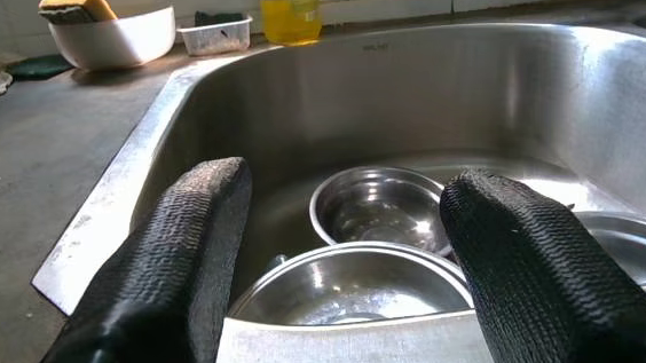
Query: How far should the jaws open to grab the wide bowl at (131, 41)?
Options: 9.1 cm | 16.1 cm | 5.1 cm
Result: 5.1 cm
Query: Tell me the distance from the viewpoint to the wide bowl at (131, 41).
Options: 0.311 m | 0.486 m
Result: 0.486 m
